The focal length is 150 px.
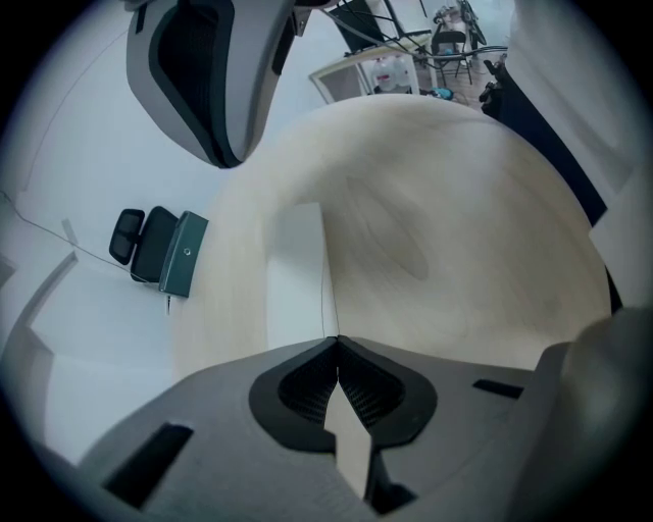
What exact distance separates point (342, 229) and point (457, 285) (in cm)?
10.9

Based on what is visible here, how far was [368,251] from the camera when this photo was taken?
130mm

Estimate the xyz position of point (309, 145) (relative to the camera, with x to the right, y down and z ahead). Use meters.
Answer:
(-0.041, -0.219, 0.250)

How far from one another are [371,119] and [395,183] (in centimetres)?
16.1

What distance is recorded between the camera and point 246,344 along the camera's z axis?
16.4 centimetres

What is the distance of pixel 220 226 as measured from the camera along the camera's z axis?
33.0cm

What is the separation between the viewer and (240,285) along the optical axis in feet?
0.67

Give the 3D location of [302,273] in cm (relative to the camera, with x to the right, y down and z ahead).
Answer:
(-2.6, 1.2, 14.0)

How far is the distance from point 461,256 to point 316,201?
0.522 feet

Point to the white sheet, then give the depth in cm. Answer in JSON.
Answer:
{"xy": [297, 274], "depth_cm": 14.1}

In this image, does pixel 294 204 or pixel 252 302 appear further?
pixel 294 204

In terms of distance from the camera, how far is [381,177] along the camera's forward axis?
0.486ft

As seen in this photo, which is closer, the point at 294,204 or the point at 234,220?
the point at 294,204

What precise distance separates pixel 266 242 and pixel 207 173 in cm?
122.2

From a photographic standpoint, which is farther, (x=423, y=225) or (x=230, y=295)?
(x=230, y=295)

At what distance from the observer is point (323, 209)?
17.1 cm

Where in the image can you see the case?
(182,253)

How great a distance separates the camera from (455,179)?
10.9 cm

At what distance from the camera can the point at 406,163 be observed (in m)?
0.14
